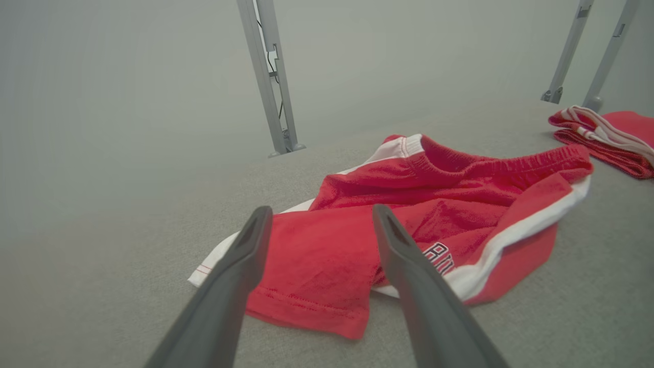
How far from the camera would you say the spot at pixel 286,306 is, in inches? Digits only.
7.1
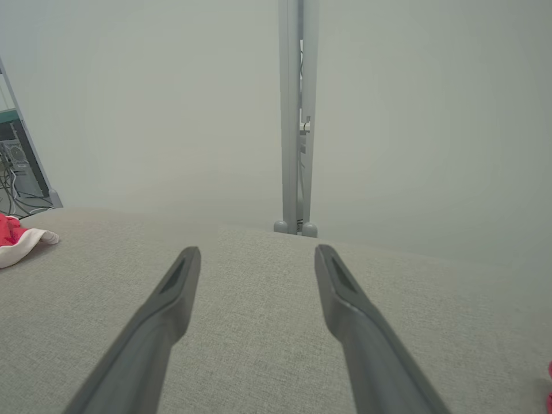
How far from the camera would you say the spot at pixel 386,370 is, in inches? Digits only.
2.4
